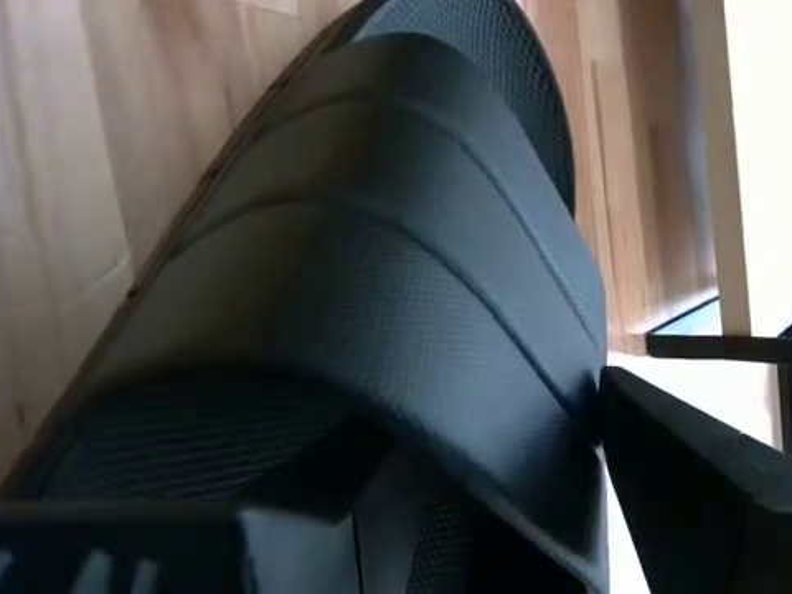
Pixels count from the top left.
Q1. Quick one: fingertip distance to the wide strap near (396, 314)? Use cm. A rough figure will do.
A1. Around 5 cm

